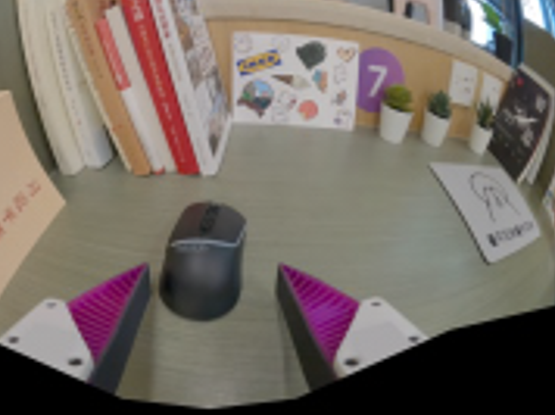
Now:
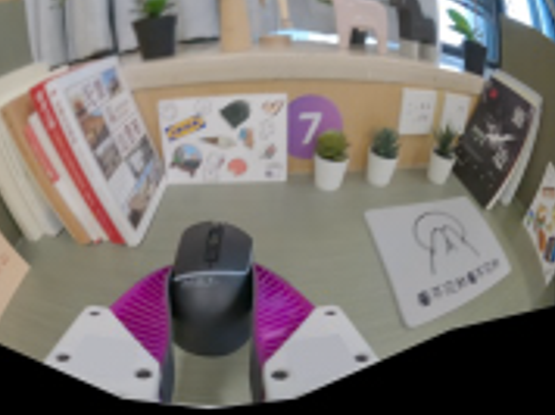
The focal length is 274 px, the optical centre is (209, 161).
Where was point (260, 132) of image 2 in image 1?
[333, 76]
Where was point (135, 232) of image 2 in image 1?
[213, 158]
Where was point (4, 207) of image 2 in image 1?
[39, 129]
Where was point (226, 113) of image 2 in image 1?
[302, 53]
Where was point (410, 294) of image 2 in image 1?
[482, 234]
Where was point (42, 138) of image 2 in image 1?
[118, 35]
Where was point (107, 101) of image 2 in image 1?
[190, 15]
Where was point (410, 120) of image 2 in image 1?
[457, 90]
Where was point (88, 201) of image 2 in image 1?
[164, 114]
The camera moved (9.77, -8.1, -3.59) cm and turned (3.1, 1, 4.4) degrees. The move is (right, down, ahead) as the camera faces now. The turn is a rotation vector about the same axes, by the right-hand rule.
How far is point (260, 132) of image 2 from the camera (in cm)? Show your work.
Match in image 1: (333, 76)
Lens distortion: too large to triangulate
Depth ≈ 43.1 cm
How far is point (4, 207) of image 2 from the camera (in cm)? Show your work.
Match in image 1: (39, 129)
Lens distortion: too large to triangulate
Depth ≈ 33.7 cm
